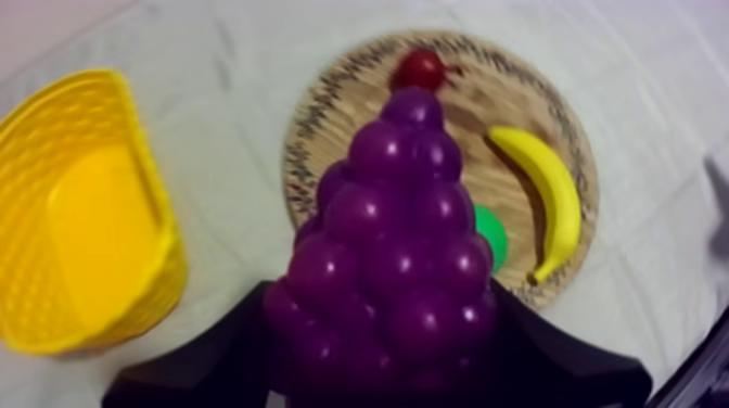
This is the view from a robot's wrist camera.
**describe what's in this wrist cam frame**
A gripper holds a bunch of purple toy grapes up close to the camera, with a round wooden board carrying a yellow banana, a small red item and a partly hidden green item behind it, and a yellow basket to the left on a white cloth.

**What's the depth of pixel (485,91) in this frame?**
44.5 cm from the camera.

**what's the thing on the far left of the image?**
a yellow basket

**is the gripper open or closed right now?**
closed around an object

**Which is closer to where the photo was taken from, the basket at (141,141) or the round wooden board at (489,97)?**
That's the basket.

